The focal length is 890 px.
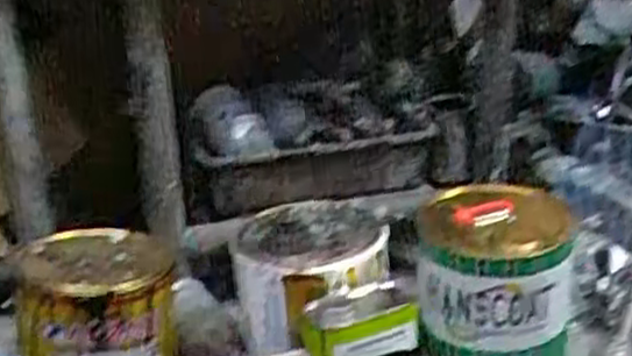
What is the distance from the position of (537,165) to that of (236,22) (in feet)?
1.496

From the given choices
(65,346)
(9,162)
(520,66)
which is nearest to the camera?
(65,346)

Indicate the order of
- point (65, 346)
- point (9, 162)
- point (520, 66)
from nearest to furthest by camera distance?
point (65, 346) → point (9, 162) → point (520, 66)

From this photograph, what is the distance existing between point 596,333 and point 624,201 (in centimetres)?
19.4

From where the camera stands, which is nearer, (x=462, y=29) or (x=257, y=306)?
(x=257, y=306)

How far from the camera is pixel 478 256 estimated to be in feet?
2.913

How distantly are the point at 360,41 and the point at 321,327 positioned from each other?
0.590 m

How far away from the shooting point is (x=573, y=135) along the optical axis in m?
1.233

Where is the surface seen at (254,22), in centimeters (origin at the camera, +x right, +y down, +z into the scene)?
(-7.6, -18.8, 109.8)

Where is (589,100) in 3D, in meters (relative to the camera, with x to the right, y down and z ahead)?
(0.378, -0.106, 1.269)

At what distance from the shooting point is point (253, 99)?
116.9 centimetres

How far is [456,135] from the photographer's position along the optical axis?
119.3cm

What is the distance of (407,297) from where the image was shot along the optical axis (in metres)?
0.894

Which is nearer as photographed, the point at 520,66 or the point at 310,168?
the point at 310,168

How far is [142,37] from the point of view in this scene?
0.988m

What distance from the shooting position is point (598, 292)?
1.136m

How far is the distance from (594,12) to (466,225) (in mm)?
437

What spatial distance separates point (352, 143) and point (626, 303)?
14.94 inches

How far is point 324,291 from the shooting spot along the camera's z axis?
881 mm

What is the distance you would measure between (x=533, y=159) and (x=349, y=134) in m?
0.284

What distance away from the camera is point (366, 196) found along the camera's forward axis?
1.145 metres

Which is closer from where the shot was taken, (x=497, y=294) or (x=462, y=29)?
(x=497, y=294)

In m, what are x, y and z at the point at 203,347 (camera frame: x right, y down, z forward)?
(-0.135, 0.202, 1.048)
